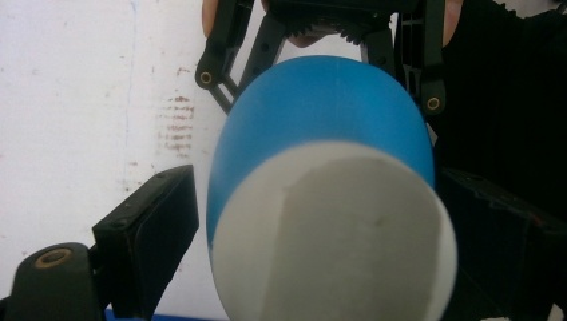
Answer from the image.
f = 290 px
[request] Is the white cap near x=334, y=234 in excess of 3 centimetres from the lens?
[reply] Yes.
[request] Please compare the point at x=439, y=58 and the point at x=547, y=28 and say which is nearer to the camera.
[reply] The point at x=439, y=58.
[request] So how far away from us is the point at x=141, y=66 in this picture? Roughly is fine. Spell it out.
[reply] Thirty-four centimetres.
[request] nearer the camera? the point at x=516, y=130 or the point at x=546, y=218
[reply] The point at x=546, y=218.
